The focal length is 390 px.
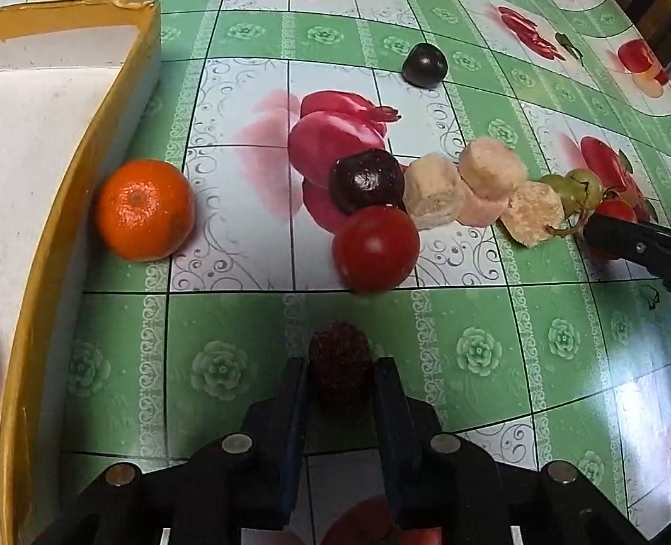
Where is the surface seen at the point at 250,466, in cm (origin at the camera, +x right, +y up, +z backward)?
(-1.8, -4.1, -7.4)

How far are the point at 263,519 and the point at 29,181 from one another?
0.537 ft

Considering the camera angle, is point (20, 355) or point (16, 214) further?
point (16, 214)

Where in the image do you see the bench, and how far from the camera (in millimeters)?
(516, 361), 149 millimeters

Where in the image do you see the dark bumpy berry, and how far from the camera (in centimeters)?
[340, 372], 11.2 centimeters

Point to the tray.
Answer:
(44, 210)

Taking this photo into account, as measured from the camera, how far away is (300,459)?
8.5 centimetres

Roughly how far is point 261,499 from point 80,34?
21.4cm

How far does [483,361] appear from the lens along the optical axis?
0.146 m

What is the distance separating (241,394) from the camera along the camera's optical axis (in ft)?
0.402

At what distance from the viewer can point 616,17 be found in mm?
329

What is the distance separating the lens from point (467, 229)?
171 millimetres

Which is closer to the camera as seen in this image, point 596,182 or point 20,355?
point 20,355

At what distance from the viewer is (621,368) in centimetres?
16.1

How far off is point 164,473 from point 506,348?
13.6cm

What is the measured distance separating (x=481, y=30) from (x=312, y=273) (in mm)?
268

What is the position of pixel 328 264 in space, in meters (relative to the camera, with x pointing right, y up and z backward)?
(-0.003, 0.003, -0.148)

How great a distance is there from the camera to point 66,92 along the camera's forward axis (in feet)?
0.492

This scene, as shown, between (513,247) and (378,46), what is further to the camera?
(378,46)

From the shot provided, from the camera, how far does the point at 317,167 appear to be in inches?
6.52
